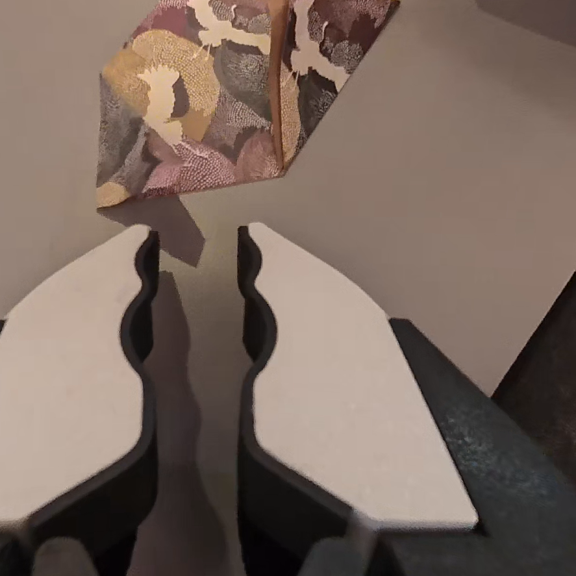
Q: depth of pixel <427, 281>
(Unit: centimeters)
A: About 16.2 centimeters
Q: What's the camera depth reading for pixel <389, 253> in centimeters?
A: About 16.3 centimeters
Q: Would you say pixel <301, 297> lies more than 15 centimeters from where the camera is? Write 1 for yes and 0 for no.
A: 0
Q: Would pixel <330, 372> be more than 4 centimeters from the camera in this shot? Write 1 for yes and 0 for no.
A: 1
